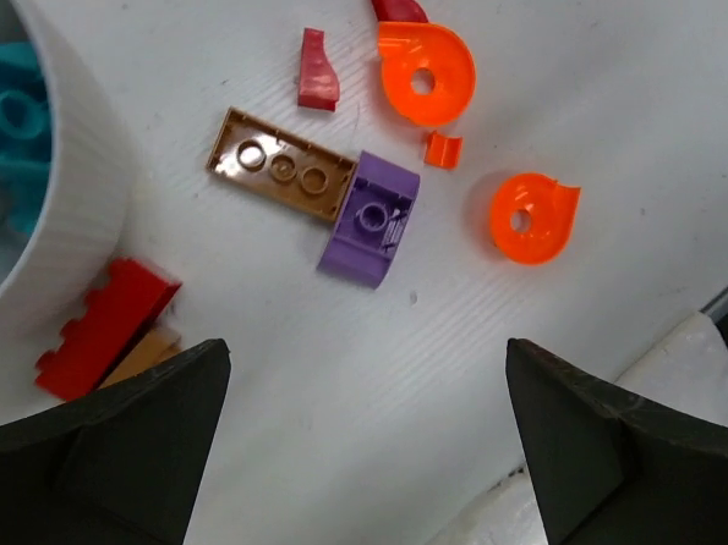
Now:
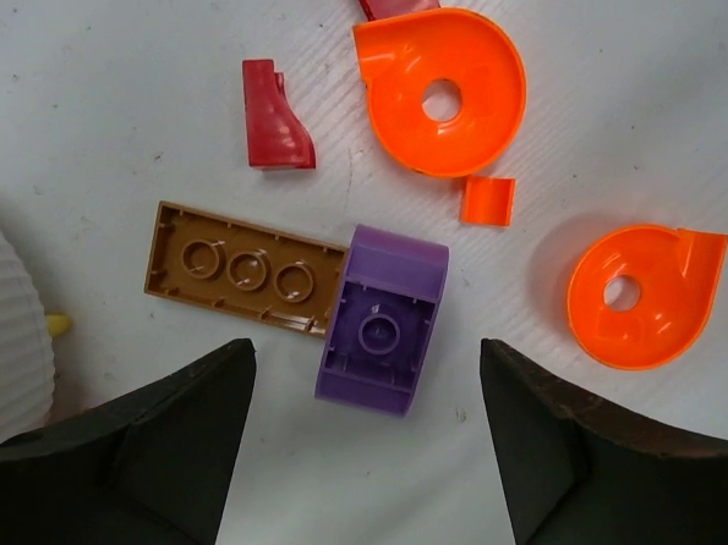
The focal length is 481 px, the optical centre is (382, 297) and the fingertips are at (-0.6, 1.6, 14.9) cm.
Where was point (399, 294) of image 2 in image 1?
[390, 191]
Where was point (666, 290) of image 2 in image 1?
[546, 218]
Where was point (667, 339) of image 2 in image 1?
[546, 248]
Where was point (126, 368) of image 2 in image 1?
[168, 234]
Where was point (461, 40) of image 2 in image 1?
[441, 47]
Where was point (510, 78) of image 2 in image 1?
[466, 77]
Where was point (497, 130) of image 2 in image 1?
[456, 105]
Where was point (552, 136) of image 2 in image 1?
[484, 120]
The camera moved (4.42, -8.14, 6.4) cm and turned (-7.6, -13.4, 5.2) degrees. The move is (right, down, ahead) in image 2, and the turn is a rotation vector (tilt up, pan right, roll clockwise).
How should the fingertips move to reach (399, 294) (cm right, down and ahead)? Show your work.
In image 1: (390, 191)
Lens distortion: small
Corrected for the turn = (390, 191) rotated by (7.6, 13.4, -5.2) degrees = (494, 111)
Shift in y = 111 - 294 = -183 px
Pixels from centre = 111 - 297 = -186 px
Depth = (focal length * move down - pixels from centre * move ahead) / shift = (481 * (-8.14) - (-186) * 6.4) / (-183) = (-3915.34 - (-1190.4)) / (-183) = -2724.94 / (-183) = 14.9 cm
Right of the camera = (x - centre x) * depth / focal length = (399 - 382) * 14.9 / 481 = 0.5 cm
Down from the camera = (y - centre y) * depth / focal length = (294 - 297) * 14.9 / 481 = -0.1 cm
From the fingertips = (right, down, depth) - fingertips = (0.5, -0.1, 14.9) - (-0.6, 1.6, 14.9) = (1.1, -1.7, 0.0) cm
Between the fingers? maybe
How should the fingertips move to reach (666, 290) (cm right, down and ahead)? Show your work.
In image 1: (546, 218)
Lens distortion: small
Corrected for the turn = (546, 218) rotated by (7.6, 13.4, -5.2) degrees = (682, 114)
Shift in y = 114 - 290 = -176 px
Pixels from centre = 114 - 297 = -183 px
Depth = (focal length * move down - pixels from centre * move ahead) / shift = (481 * (-8.14) - (-183) * 6.4) / (-176) = (-3915.34 - (-1171.2)) / (-176) = -2744.14 / (-176) = 15.6 cm
Right of the camera = (x - centre x) * depth / focal length = (666 - 382) * 15.6 / 481 = 9.2 cm
Down from the camera = (y - centre y) * depth / focal length = (290 - 297) * 15.6 / 481 = -0.2 cm
From the fingertips = (right, down, depth) - fingertips = (9.2, -0.2, 15.6) - (-0.6, 1.6, 14.9) = (9.8, -1.8, 0.7) cm
Between the fingers? no
